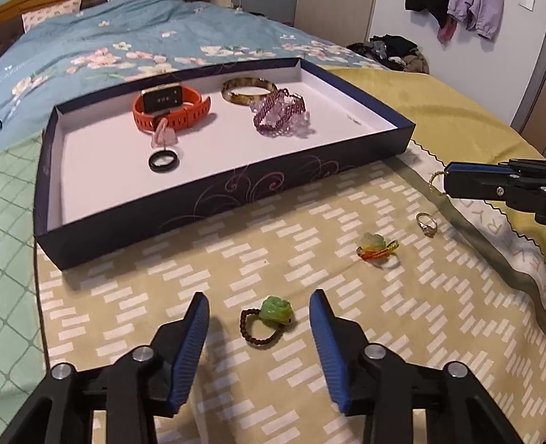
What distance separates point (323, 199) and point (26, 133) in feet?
1.533

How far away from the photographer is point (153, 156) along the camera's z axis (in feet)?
0.657

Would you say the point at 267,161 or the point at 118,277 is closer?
the point at 118,277

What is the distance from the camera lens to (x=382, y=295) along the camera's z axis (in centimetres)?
14.8

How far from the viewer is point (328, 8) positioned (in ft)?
6.048

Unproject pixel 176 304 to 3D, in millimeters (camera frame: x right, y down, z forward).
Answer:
(-48, 41, 132)

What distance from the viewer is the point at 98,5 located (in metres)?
1.206

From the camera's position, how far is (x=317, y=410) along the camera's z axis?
0.105 meters

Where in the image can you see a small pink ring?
(163, 137)

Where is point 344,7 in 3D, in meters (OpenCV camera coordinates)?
(0.574, -1.659, 1.710)

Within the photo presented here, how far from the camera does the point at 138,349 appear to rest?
73mm

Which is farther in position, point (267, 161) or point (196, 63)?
point (196, 63)

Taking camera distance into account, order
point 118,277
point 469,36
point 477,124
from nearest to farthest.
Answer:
point 118,277, point 477,124, point 469,36

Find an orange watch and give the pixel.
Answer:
(170,107)

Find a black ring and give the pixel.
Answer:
(163, 162)

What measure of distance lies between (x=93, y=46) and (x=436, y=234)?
963mm

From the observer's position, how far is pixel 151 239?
0.511ft

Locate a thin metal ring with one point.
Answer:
(427, 224)

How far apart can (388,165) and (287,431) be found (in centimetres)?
21.5

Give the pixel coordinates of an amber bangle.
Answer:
(248, 89)

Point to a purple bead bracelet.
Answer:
(280, 117)

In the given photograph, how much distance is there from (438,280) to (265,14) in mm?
2729

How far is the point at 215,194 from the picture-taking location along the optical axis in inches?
6.32
